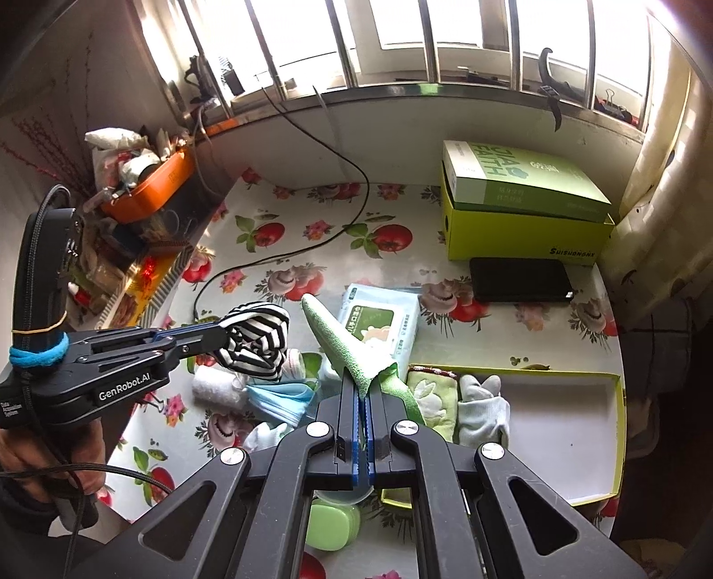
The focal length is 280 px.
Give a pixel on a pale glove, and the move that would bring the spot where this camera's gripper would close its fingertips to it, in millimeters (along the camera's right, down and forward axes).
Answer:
[484, 410], offset (123, 68, 101)

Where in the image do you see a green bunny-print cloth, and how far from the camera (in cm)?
(430, 397), 25.4 cm

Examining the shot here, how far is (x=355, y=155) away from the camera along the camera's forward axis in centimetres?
48.4

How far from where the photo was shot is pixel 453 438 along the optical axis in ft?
0.807

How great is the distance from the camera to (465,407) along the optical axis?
245 mm

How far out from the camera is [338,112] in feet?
1.340

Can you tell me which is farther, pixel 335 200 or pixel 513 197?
pixel 335 200

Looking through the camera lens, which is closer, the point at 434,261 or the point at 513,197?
the point at 513,197

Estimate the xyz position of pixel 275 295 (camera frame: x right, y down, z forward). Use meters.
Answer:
(-0.129, -0.011, 0.426)

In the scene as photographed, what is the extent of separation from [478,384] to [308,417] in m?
0.188

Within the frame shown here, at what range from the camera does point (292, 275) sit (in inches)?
17.52

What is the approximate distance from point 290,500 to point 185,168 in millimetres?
703

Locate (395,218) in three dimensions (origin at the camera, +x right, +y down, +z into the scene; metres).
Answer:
(0.071, -0.152, 0.477)

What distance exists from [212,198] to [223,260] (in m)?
0.247

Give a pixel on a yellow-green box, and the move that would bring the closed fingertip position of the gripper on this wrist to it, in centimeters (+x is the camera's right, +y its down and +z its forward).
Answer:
[526,236], offset (24.2, -13.1, 20.0)

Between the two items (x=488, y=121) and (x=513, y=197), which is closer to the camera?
(x=513, y=197)

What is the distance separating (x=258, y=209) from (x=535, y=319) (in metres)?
0.567

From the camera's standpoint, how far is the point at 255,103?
42.8 centimetres

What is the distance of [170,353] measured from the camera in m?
0.136

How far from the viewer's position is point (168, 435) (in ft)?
1.053
